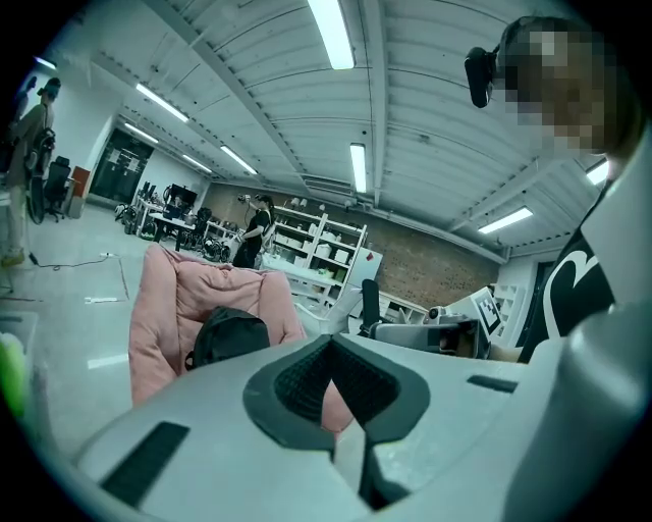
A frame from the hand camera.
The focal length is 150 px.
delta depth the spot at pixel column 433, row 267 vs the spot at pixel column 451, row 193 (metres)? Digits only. 1.20
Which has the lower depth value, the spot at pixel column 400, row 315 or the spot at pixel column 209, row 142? spot at pixel column 400, row 315
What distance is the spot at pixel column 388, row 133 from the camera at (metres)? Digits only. 1.72
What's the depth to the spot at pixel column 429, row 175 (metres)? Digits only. 2.15
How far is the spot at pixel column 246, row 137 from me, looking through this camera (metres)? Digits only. 2.67
